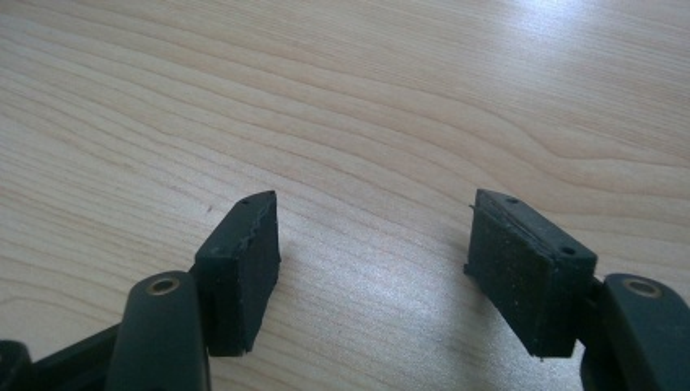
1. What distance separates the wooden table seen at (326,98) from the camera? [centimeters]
~14.6 cm.
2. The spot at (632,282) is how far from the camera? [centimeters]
~6.2 cm.
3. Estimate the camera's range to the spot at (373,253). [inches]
~4.4 in.
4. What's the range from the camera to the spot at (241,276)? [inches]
~2.6 in.
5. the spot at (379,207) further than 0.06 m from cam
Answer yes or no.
Yes.
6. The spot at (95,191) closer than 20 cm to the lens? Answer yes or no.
Yes.
